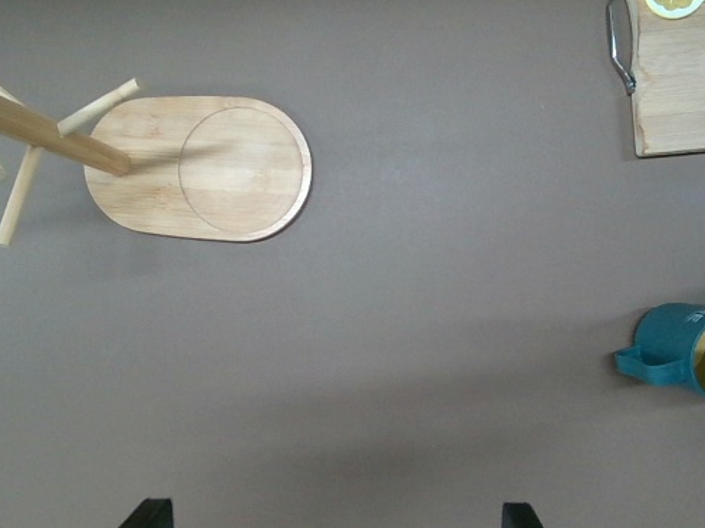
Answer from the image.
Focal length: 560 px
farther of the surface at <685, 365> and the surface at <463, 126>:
surface at <463, 126>
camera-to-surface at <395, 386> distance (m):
0.54
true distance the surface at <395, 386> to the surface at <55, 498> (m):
0.36
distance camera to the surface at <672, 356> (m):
0.46
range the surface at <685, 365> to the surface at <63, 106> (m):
0.61
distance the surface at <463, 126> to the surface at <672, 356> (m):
0.28
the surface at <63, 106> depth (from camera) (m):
0.56
